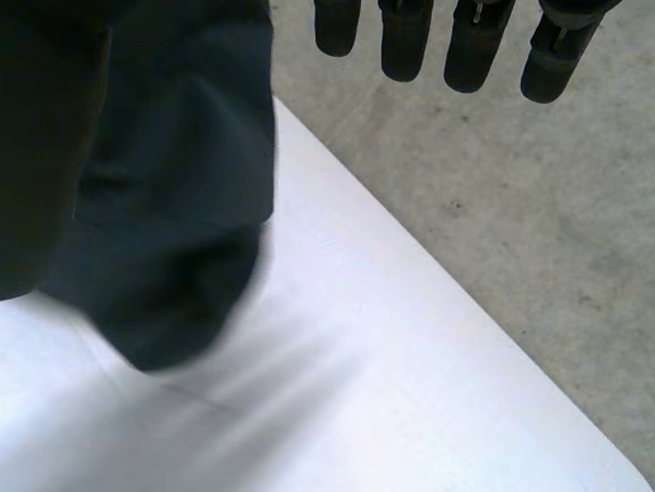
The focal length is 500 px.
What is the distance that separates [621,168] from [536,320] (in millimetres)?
219

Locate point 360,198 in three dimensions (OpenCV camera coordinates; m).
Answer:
(0.046, -0.067, 0.706)

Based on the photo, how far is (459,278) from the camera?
72.0 cm

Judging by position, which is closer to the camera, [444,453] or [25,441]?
[25,441]

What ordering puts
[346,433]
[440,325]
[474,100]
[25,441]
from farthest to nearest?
[474,100]
[440,325]
[346,433]
[25,441]

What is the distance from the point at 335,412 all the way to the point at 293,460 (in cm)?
6.1

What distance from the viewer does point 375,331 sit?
46.5cm

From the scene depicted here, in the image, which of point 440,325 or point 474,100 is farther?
point 474,100

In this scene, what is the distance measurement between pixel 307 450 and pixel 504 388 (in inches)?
12.94

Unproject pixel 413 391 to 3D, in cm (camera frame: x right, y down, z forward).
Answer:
(7.4, 12.6, 43.2)

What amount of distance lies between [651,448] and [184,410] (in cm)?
64.0

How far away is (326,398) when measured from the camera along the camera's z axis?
0.35m

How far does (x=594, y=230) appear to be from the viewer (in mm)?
633

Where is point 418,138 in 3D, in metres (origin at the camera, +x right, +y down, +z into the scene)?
(0.129, -0.152, 0.716)

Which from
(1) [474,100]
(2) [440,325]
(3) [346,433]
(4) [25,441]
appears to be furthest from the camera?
(1) [474,100]

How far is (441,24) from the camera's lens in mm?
677

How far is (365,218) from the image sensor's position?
66.2 cm

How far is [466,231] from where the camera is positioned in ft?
2.31

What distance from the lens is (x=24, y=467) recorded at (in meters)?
0.20

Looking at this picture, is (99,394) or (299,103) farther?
(299,103)

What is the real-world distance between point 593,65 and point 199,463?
616 millimetres

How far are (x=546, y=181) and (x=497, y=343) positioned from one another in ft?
0.71

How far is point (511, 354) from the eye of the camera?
652 mm
